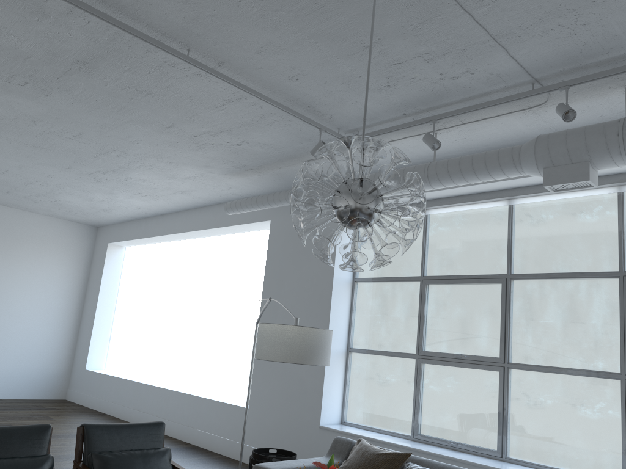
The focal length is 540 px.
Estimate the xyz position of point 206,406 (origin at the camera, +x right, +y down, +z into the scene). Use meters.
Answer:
(-1.36, 2.20, 6.93)

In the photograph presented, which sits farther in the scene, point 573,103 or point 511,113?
point 511,113

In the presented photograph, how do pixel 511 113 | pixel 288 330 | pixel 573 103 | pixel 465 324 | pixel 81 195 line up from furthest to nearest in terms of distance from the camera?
pixel 465 324, pixel 81 195, pixel 511 113, pixel 573 103, pixel 288 330

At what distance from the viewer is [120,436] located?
3839 mm

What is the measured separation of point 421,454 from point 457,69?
10.5 ft

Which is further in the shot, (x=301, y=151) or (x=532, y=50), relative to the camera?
(x=301, y=151)

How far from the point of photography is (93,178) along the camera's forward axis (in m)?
7.02

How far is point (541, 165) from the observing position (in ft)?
12.3

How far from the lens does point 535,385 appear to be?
1750 centimetres

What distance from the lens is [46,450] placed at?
348 centimetres

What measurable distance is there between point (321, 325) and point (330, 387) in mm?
647

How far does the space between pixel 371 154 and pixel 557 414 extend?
1859 cm

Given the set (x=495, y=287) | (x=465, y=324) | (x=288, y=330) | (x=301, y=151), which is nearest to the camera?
(x=288, y=330)

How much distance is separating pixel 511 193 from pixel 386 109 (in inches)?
58.9

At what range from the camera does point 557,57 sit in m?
3.29

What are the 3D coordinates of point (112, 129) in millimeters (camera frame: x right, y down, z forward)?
(-1937, -1017, 5229)

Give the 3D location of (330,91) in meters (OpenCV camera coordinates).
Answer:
(0.13, -1.06, 4.02)

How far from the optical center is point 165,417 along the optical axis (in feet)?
24.7

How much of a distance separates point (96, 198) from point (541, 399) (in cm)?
1472

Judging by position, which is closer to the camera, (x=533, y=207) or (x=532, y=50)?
(x=532, y=50)

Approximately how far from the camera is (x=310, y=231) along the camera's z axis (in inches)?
86.3

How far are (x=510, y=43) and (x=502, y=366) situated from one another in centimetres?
275

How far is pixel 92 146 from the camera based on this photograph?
581 cm
